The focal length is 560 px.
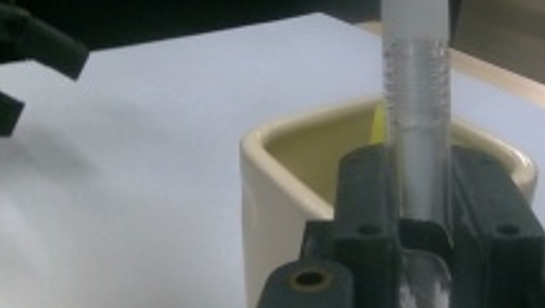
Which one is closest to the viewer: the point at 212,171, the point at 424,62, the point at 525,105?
the point at 424,62

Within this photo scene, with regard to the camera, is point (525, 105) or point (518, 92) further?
point (518, 92)

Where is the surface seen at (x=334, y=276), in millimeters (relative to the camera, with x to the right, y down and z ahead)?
(8, 16, 71)

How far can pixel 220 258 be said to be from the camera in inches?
11.79

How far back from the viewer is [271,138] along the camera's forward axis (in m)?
0.19

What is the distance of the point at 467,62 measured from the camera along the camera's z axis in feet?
1.98

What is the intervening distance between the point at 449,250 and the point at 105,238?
0.26m

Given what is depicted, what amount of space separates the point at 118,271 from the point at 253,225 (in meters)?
0.13

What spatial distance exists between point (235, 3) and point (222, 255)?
0.72 m

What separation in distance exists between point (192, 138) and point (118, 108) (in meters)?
0.08

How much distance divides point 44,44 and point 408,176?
335mm

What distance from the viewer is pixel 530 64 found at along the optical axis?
5.066ft

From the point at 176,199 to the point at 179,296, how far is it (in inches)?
3.23

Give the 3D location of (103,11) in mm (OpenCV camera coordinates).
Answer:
(-251, -216, 893)

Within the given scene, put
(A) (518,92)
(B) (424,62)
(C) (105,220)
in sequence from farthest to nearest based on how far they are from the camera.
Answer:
(A) (518,92), (C) (105,220), (B) (424,62)

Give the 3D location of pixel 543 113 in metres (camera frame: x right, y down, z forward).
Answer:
(0.232, -0.035, 0.444)

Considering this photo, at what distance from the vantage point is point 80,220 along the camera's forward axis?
0.33m

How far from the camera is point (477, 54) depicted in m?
1.68

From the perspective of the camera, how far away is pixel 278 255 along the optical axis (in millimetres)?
178

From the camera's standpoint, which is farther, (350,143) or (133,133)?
(133,133)

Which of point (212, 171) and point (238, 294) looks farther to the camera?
point (212, 171)

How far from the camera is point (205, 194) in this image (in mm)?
351

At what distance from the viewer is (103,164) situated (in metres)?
0.39
